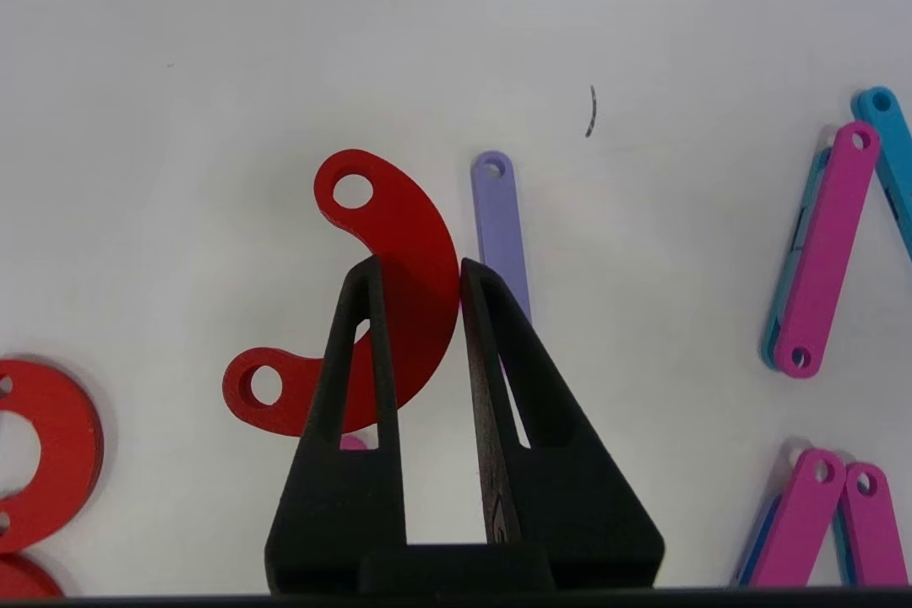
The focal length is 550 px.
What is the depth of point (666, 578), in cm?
22.5
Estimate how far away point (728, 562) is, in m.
0.229
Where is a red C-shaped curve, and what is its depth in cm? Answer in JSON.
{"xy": [395, 225], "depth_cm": 12.9}
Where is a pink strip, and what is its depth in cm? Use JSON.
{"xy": [849, 170], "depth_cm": 25.4}
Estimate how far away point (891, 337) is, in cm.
25.2
